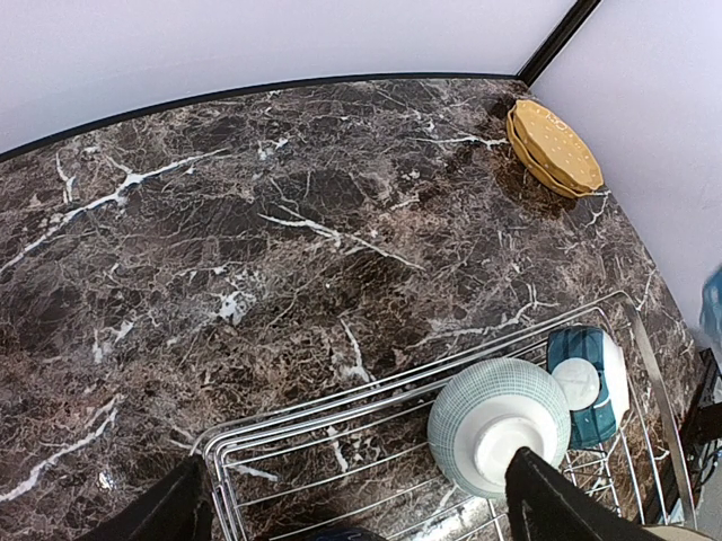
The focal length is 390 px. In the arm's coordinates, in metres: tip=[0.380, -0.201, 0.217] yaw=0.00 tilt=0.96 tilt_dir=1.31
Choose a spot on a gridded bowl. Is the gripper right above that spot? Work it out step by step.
Gridded bowl: pixel (500, 406)
Spot straight below the gripper: (267, 466)
Offset right in the image ≈ 0.133 m
Offset up in the image ≈ 0.035 m
Image right, in the arm's axes = (cos(yaw), sin(yaw)) = (cos(0.00), sin(0.00)) = (1.000, 0.000)
Image up, in the arm's axes = (-sin(yaw), cos(yaw)) = (0.000, 1.000)
Move = offset right × image right + offset up × image up = 0.133 × (1.000, 0.000) + 0.035 × (0.000, 1.000) = (0.133, 0.035) m
Goal = tip + move = (0.380, -0.201) + (0.133, 0.035) = (0.513, -0.166) m
Distance to move = √(0.133² + 0.035²) = 0.138 m
Lined up (within 0.02 m)? 0.138 ≥ 0.02, so no
